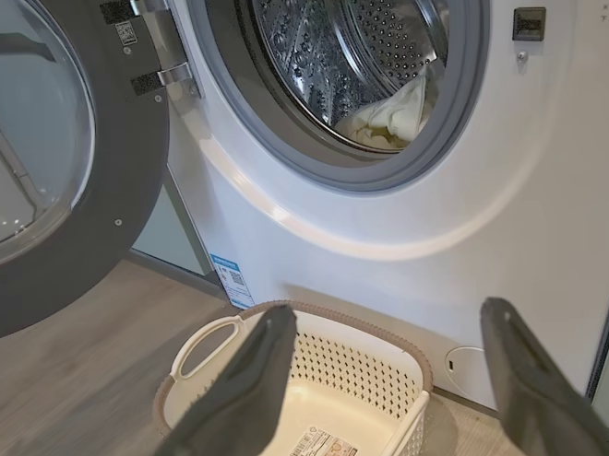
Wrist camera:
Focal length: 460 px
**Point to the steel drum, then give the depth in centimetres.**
(355, 18), 74.9 centimeters

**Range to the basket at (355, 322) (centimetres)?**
56.2 centimeters

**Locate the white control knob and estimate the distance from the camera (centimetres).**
I can't tell, because I don't see any white control knob.

